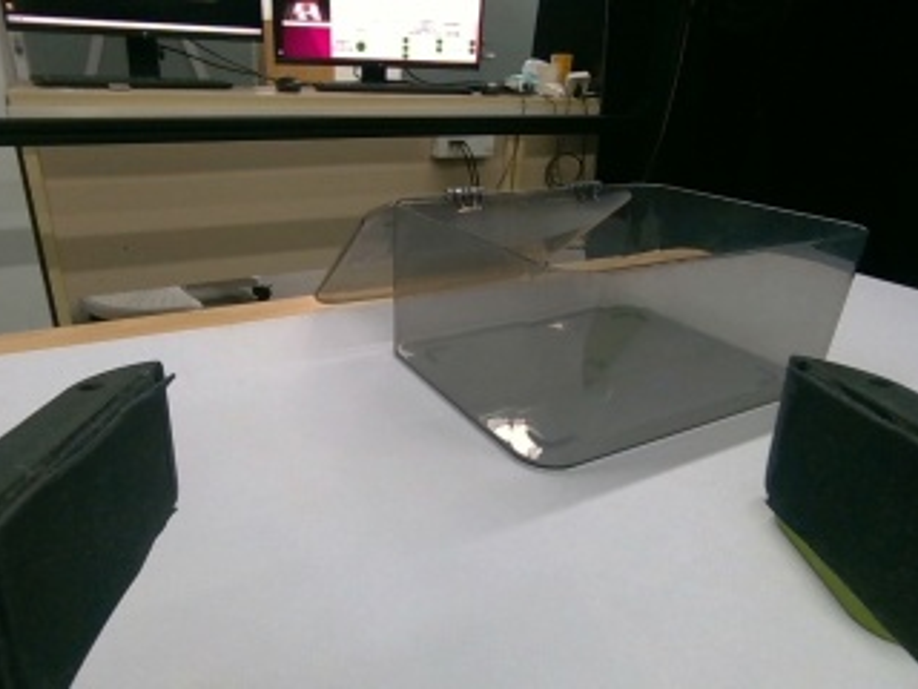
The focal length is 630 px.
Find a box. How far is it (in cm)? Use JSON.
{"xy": [609, 308], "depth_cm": 26.6}
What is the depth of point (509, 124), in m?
1.323
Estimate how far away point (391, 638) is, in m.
0.204
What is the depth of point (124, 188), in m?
1.326
